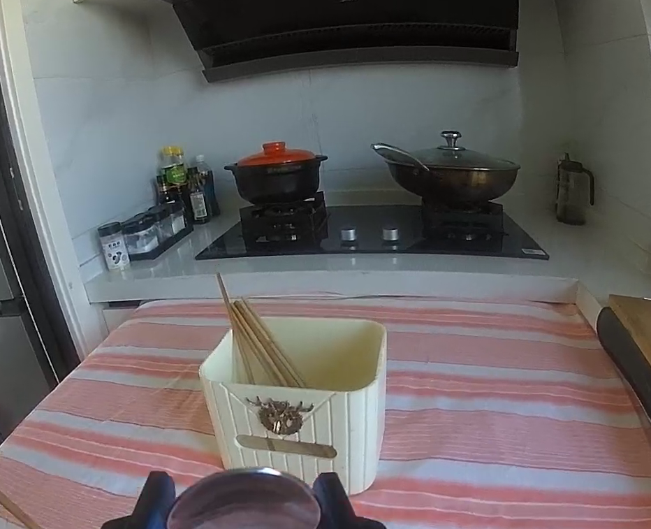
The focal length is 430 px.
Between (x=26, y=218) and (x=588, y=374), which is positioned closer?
(x=588, y=374)

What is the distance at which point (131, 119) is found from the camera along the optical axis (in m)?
1.10

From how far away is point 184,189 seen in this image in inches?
48.69

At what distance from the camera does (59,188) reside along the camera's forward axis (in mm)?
803

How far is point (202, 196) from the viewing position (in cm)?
126.2

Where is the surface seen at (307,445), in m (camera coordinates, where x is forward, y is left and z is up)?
(0.352, 0.013, -0.157)

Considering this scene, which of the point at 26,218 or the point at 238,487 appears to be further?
the point at 26,218

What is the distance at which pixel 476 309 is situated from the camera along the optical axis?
712mm

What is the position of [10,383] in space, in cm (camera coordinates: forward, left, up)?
(96.3, 90.7, -30.6)

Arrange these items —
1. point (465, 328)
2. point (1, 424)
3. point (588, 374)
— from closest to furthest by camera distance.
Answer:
1. point (588, 374)
2. point (465, 328)
3. point (1, 424)

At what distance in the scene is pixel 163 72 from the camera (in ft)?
4.07

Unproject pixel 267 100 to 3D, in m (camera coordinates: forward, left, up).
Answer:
(1.246, 0.154, 0.507)

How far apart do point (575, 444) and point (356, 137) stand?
1.04m

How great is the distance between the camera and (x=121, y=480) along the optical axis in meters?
0.38

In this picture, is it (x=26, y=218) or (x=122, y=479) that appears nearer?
(x=122, y=479)

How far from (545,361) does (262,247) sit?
2.047ft

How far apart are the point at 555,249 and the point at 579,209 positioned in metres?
0.33

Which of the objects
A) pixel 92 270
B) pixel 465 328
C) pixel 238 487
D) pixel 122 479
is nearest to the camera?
pixel 238 487

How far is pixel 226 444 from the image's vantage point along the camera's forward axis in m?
0.38

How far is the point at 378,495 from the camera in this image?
0.36 metres

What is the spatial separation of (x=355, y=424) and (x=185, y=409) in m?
0.26

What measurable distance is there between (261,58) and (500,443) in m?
1.10

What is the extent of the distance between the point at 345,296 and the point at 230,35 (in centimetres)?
79.6
